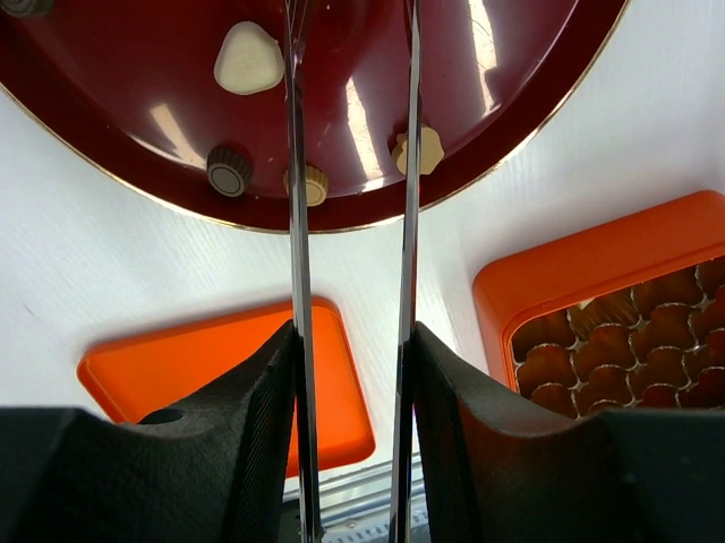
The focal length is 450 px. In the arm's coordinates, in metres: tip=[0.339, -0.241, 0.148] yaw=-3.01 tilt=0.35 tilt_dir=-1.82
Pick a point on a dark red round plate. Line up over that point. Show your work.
Dark red round plate: pixel (114, 74)
Going straight down, the gripper lands at: (327, 199)
Offset right in the image ≈ -0.099 m
Offset up in the image ≈ 0.063 m
Image right, in the arm's axes = (cos(yaw), sin(yaw)) = (cos(-3.01), sin(-3.01)) = (-0.991, -0.131)
Image up, in the arm's axes = (-sin(yaw), cos(yaw)) = (0.131, -0.991)
Move = offset right · image right + offset up · image up = -0.099 · (-0.991, -0.131) + 0.063 · (0.131, -0.991) = (0.106, -0.049) m
New position = tip + move = (0.339, -0.241) + (0.106, -0.049) = (0.445, -0.290) m
Length of the move = √(0.106² + (-0.049)²) = 0.117 m
Lined up before the move (within 0.02 m)? 0.117 ≥ 0.02, so no
